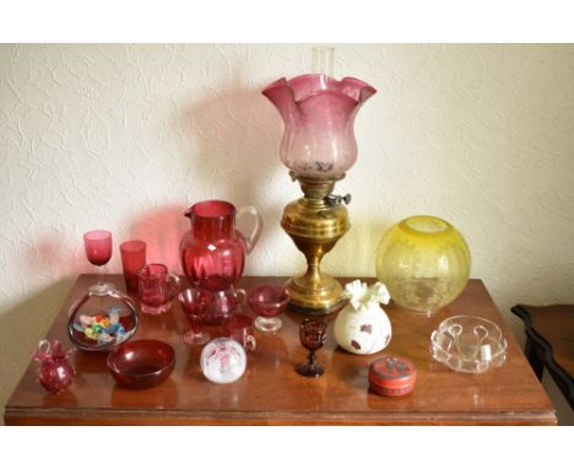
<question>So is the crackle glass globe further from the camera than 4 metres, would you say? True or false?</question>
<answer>false</answer>
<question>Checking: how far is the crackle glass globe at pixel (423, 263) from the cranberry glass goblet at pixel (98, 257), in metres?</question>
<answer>0.67 metres</answer>
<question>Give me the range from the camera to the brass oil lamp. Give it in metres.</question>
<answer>1.93 metres</answer>
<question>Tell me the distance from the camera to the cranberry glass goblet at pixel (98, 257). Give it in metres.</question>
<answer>2.05 metres</answer>
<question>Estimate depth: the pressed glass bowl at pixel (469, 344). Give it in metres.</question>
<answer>1.95 metres</answer>
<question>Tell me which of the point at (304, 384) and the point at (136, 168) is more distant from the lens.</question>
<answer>the point at (136, 168)</answer>
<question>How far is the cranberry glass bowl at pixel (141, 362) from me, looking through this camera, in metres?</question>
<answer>1.85 metres</answer>
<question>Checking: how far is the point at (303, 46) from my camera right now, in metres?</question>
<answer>1.98 metres</answer>
